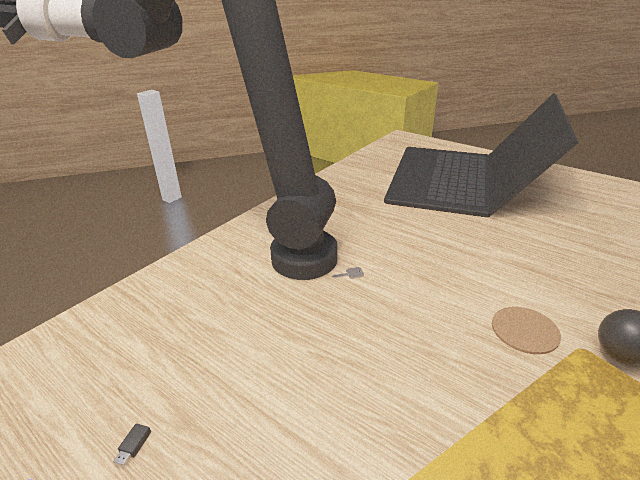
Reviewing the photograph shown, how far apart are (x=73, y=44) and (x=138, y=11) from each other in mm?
2051

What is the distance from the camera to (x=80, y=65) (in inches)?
89.40

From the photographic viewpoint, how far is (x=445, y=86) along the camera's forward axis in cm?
290.9

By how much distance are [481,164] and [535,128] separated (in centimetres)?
14.2

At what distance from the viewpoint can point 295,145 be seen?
59.5cm

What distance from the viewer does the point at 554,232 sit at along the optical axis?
2.585 ft

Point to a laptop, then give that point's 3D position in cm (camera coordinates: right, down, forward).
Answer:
[483, 173], at (36.7, -14.9, 97.5)

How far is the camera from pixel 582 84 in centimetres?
320.6

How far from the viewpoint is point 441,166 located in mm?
1011

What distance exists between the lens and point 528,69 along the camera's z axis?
301.6 cm

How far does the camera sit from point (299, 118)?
0.59 metres

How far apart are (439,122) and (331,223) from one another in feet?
8.16

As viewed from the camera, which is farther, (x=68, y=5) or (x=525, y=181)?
(x=525, y=181)

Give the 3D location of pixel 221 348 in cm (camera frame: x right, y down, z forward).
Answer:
(-12.9, 14.2, 56.6)

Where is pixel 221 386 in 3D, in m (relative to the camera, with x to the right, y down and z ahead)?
(-0.117, 0.174, 0.516)

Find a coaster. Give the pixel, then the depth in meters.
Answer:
(526,330), 0.579 meters

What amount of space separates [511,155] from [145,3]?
0.74 meters

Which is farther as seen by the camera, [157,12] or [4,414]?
[157,12]

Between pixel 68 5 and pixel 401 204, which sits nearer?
pixel 68 5
